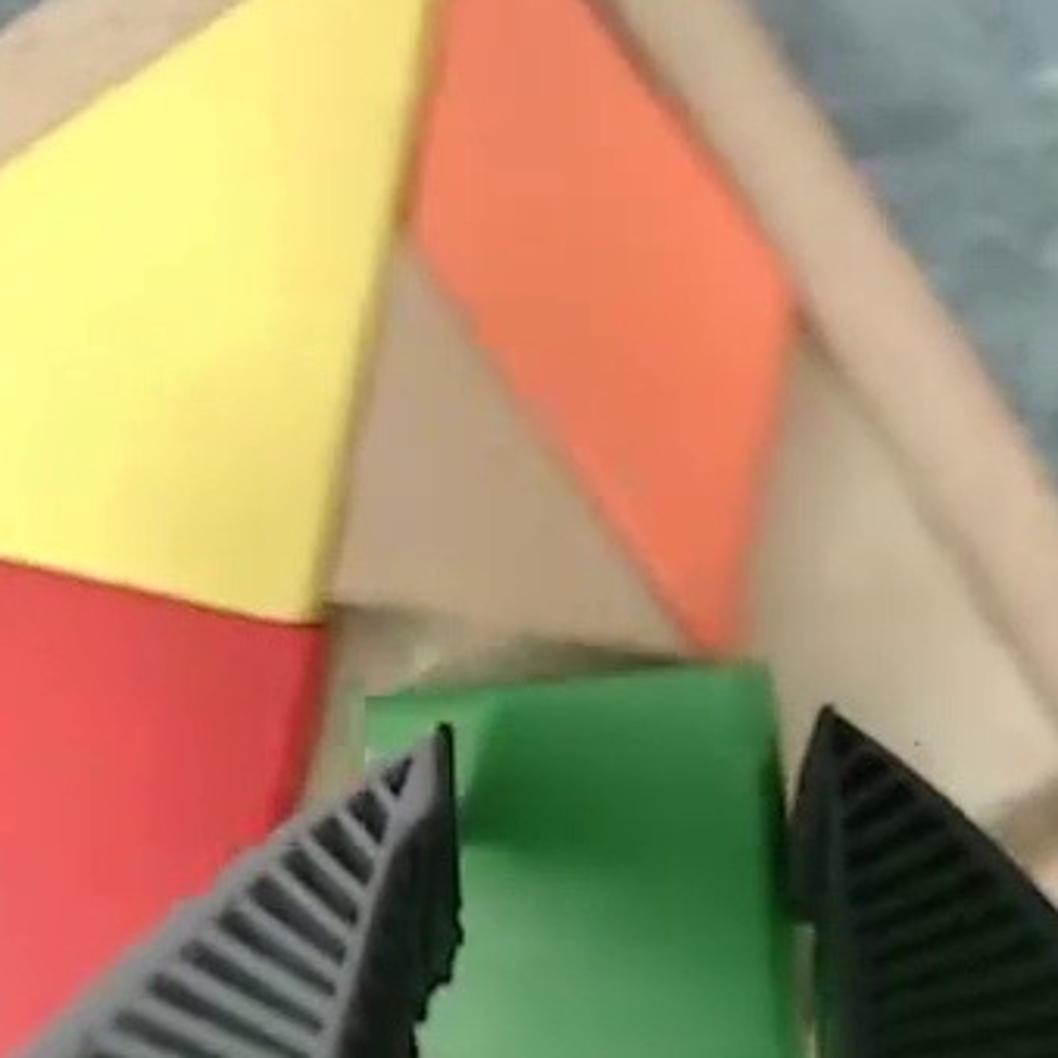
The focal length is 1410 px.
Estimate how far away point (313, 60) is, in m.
0.128
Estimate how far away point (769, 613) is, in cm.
13.5
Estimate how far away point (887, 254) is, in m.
0.128
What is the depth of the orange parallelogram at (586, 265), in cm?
12.9
